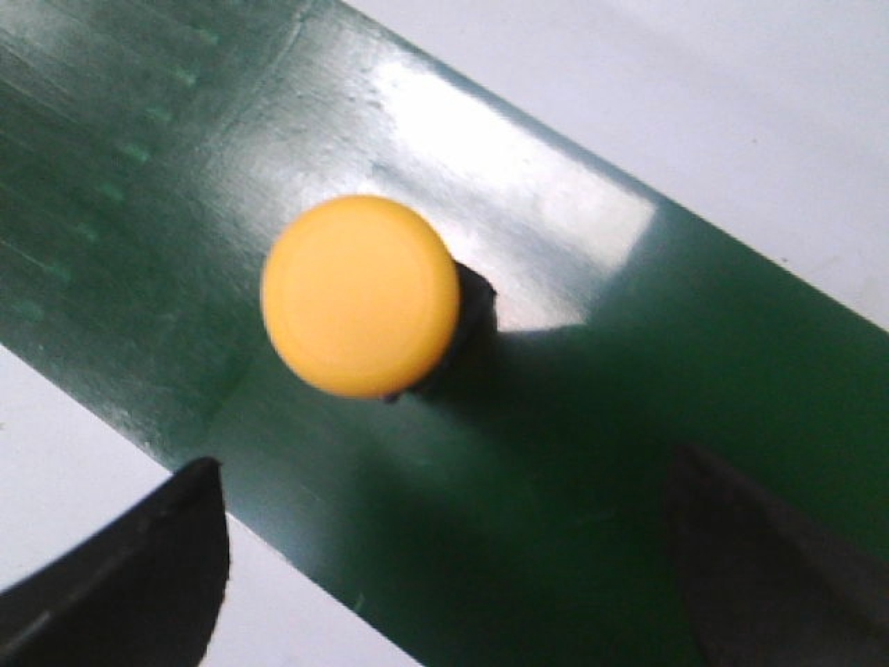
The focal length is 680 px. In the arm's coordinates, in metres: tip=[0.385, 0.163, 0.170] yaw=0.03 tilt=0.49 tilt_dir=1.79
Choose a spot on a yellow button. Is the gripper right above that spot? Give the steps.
Yellow button: pixel (359, 278)
Where the gripper would land: (484, 462)
Offset right in the image ≈ -0.015 m
Offset up in the image ≈ 0.038 m
Image right, in the arm's axes = (cos(yaw), sin(yaw)) = (cos(0.03), sin(0.03)) = (1.000, 0.030)
Image up, in the arm's axes = (-sin(yaw), cos(yaw)) = (-0.030, 1.000)
Move = offset right · image right + offset up · image up = -0.015 · (1.000, 0.030) + 0.038 · (-0.030, 1.000) = (-0.016, 0.038) m
Goal = tip + move = (0.385, 0.163) + (-0.016, 0.038) = (0.369, 0.201) m
Distance to move = √((-0.016)² + 0.038²) = 0.041 m
Lined up (within 0.02 m)? 0.041 ≥ 0.02, so no
